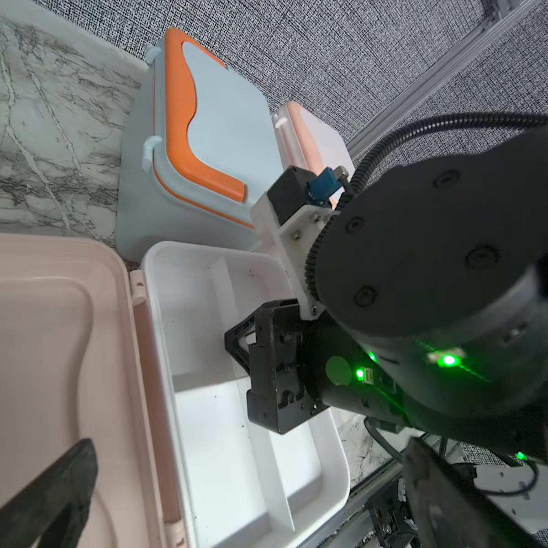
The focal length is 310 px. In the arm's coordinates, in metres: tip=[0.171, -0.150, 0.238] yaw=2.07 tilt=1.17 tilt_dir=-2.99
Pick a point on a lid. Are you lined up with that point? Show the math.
Lid: pixel (220, 147)
Spot straight below the gripper: (63, 477)
Error right in the image ≈ 0.029 m
Error up in the image ≈ 0.249 m
Image right, in the arm's axes = (cos(yaw), sin(yaw)) = (cos(2.07), sin(2.07)) = (-0.479, 0.878)
Image up, in the arm's axes = (-sin(yaw), cos(yaw)) = (-0.878, -0.479)
Move = error right * image right + error up * image up = 0.029 * (-0.479, 0.878) + 0.249 * (-0.878, -0.479) = (-0.233, -0.094) m
Goal = tip + move = (0.171, -0.150) + (-0.233, -0.094) = (-0.062, -0.244) m
Length of the move = sqrt((-0.233)^2 + (-0.094)^2) = 0.251 m
Lined up (within 0.02 m)? 0.251 >= 0.02, so no
